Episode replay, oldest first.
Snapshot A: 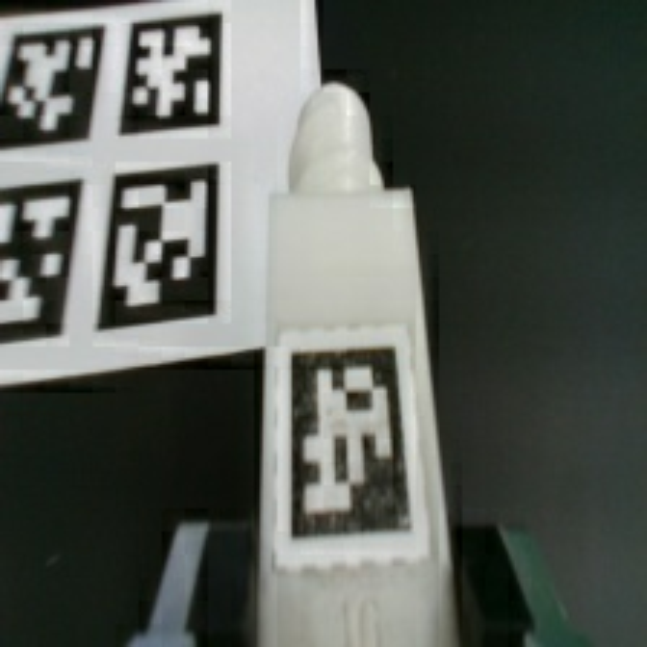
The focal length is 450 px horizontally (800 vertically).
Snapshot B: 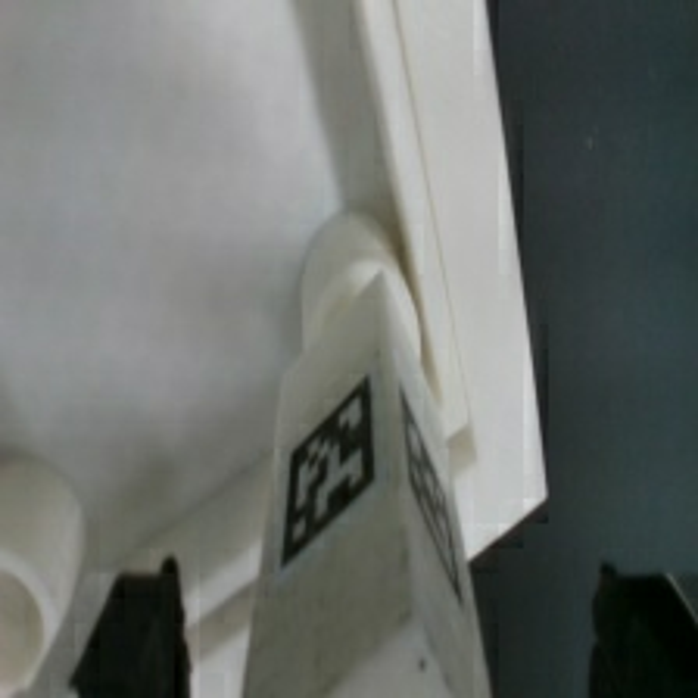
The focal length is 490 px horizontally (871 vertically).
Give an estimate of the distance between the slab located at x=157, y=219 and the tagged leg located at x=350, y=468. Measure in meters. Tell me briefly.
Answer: About 0.084 m apart.
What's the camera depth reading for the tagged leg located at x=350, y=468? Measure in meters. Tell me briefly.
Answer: Maybe 0.088 m.
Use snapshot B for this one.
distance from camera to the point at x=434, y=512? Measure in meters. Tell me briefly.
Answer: Close to 0.093 m.
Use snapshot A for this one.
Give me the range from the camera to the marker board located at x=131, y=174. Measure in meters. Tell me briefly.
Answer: Roughly 0.209 m.
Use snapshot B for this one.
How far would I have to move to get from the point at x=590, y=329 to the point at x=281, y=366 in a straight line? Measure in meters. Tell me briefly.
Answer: Just about 0.111 m.
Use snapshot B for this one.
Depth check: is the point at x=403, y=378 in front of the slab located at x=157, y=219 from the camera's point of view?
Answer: Yes
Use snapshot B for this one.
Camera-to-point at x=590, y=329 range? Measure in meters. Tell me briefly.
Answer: 0.179 m, roughly.
